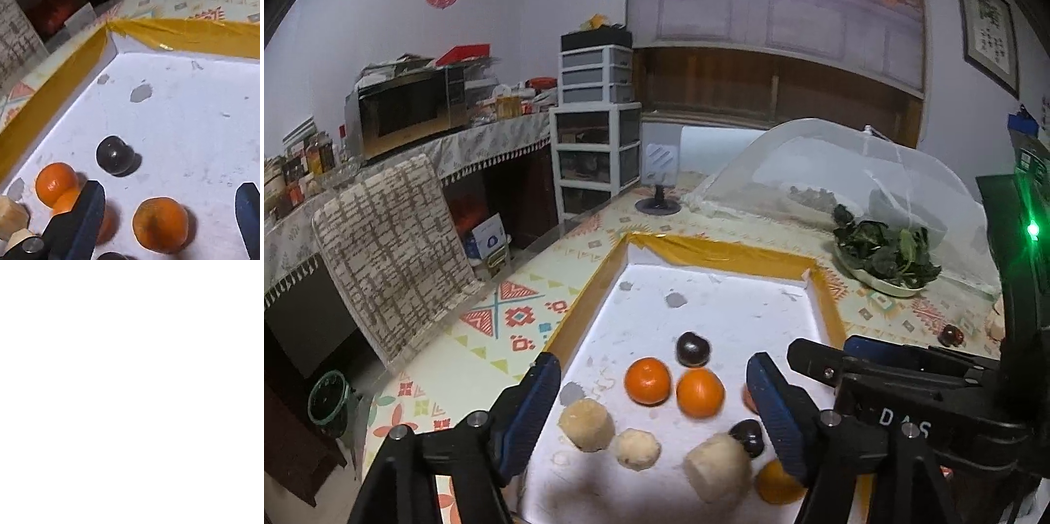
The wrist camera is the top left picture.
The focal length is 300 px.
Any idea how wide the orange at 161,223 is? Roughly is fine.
roughly 32 mm
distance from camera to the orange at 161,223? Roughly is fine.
roughly 156 mm
